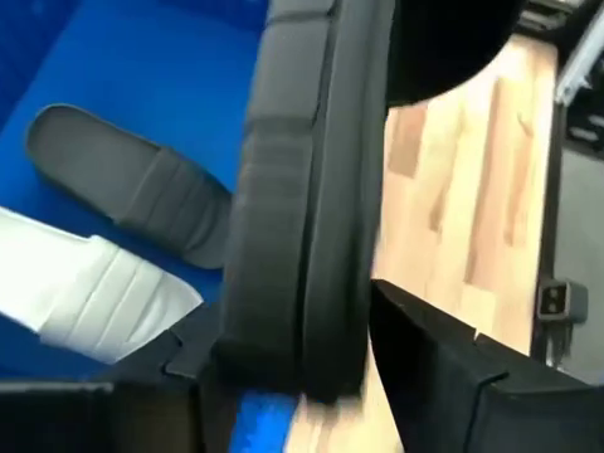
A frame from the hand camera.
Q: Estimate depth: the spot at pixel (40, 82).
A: approximately 0.499 m
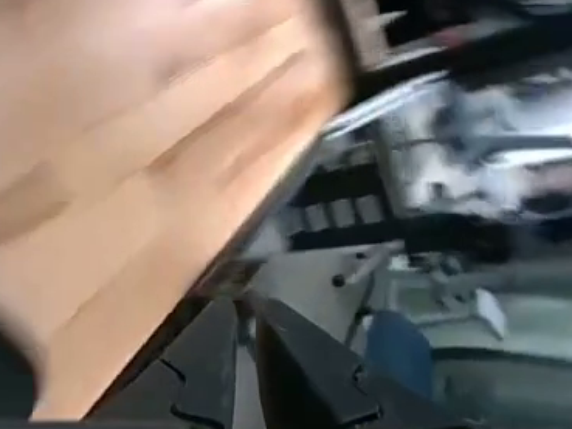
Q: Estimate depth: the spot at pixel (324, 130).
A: approximately 0.667 m
